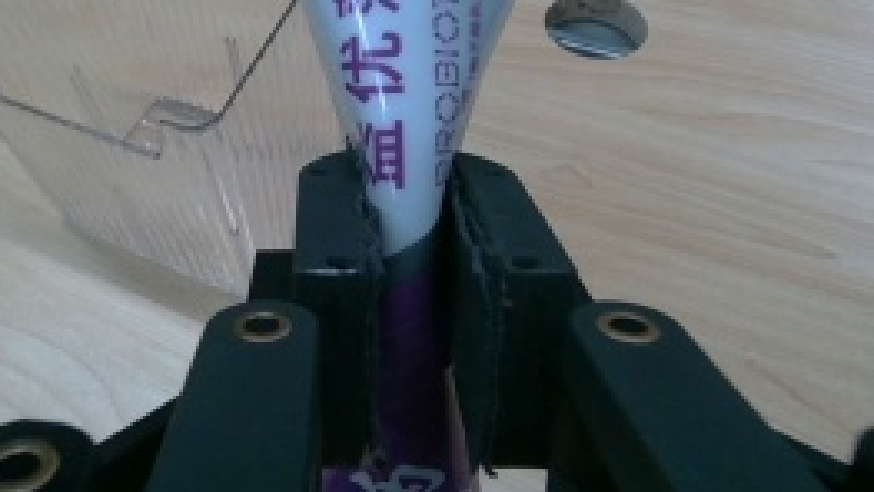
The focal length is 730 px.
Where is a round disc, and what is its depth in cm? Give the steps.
Location: (596, 24)
Edge pixels: (546, 26), (646, 26)
Size in pixels = 646 - 546 = 100 px
Real size ~ 4.9 cm
Depth = focal length * real size / size in pixels = 730 * 4.9 / 100 = 35.8 cm
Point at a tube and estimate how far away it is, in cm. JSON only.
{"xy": [397, 18], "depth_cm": 7.8}
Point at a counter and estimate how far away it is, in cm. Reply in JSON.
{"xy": [832, 201], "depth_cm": 29.0}
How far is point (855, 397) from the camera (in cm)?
24.2
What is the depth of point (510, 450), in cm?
7.9
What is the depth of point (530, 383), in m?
0.077
